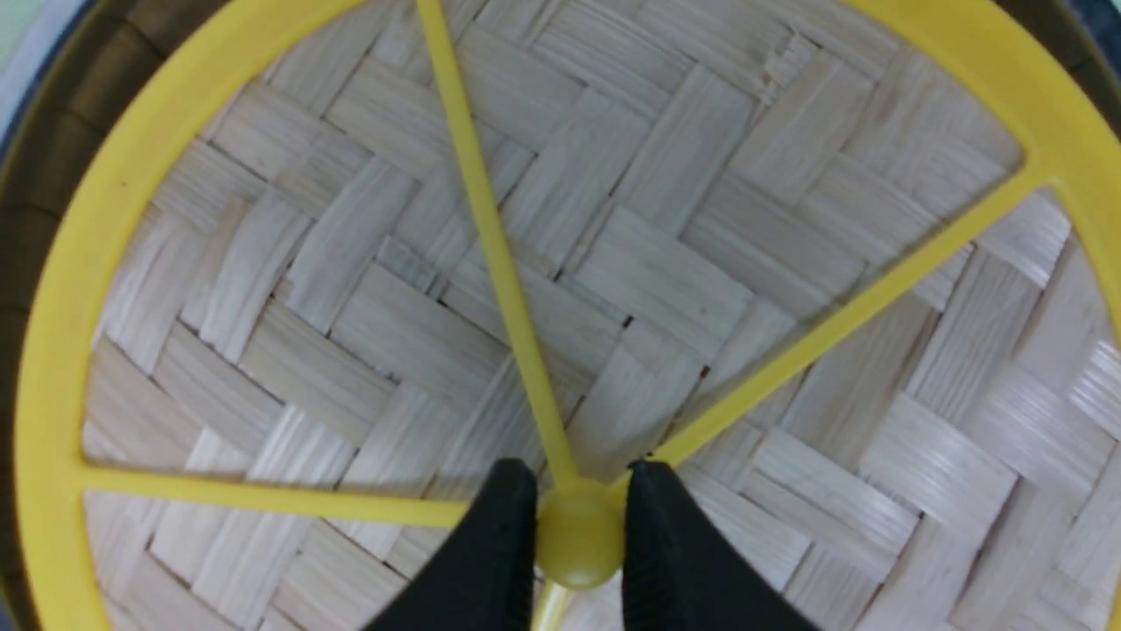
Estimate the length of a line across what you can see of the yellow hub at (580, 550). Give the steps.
Real span ≈ 1.6 cm
Opposite edges: (580, 481), (580, 589)
Apparent span = 589 − 481 = 108 px
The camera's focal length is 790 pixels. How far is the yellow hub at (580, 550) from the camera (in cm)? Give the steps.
Depth = focal length × real span / apparent span = 790 × 1.6 / 108 = 11.7 cm
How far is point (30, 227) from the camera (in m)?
0.145
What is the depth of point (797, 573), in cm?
14.3
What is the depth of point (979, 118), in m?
0.147
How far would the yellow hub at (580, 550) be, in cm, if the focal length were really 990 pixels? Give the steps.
Depth = focal length × real span / apparent span = 990 × 1.6 / 108 = 14.7 cm
